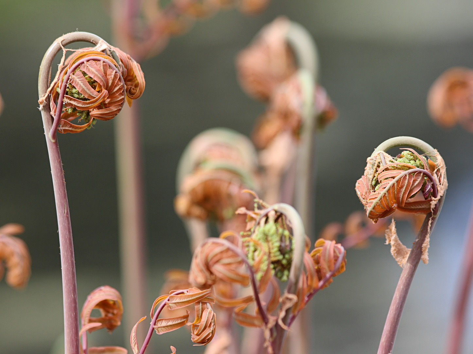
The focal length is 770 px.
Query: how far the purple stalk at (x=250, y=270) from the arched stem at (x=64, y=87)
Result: 8.8 centimetres
